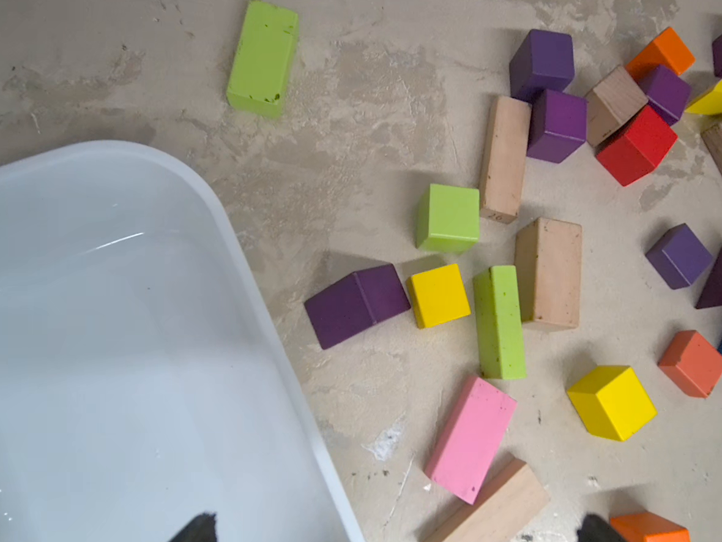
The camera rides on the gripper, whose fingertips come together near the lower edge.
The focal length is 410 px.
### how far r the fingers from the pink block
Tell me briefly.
Distance is 0.144 m.

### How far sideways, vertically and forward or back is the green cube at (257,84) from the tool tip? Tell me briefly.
You'd move 0.081 m left, 0.084 m up and 0.199 m forward.

